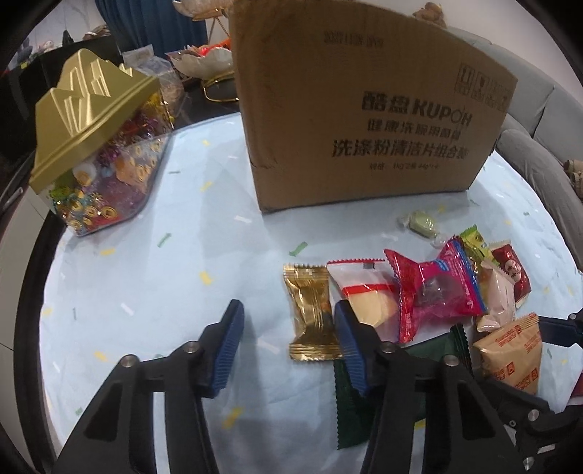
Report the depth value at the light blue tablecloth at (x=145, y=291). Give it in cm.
13.9
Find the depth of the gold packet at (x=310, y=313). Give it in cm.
12.4
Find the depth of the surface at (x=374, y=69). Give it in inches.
3.4
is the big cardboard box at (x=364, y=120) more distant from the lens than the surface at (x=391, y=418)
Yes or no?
yes
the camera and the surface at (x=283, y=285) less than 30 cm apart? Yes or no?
yes
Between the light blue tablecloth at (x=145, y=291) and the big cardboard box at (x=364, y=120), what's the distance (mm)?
188
